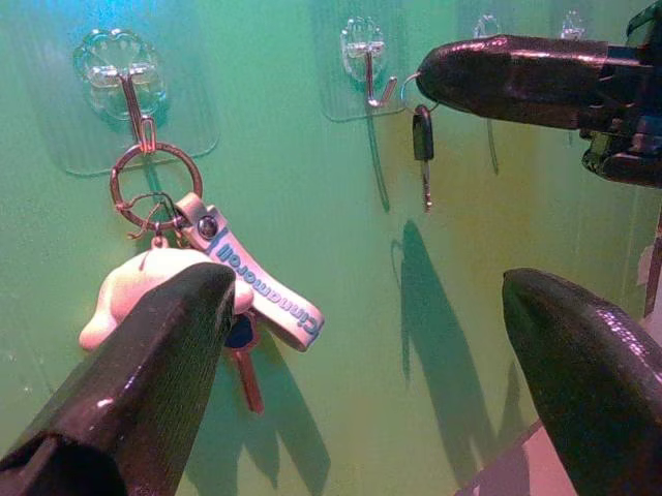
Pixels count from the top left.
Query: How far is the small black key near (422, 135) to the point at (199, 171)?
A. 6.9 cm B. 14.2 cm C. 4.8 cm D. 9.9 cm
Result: D.
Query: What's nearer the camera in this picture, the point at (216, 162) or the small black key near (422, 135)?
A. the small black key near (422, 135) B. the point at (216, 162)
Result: B.
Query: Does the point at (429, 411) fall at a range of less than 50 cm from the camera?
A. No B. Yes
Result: B.
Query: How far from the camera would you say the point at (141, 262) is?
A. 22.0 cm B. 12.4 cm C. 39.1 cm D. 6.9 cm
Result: B.
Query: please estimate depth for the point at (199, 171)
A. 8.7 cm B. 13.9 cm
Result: B.
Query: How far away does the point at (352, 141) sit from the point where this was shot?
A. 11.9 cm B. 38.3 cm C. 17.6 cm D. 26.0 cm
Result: C.
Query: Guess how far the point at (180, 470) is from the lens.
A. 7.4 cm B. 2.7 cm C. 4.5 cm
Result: A.
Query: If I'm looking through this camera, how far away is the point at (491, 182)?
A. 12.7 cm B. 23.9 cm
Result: B.
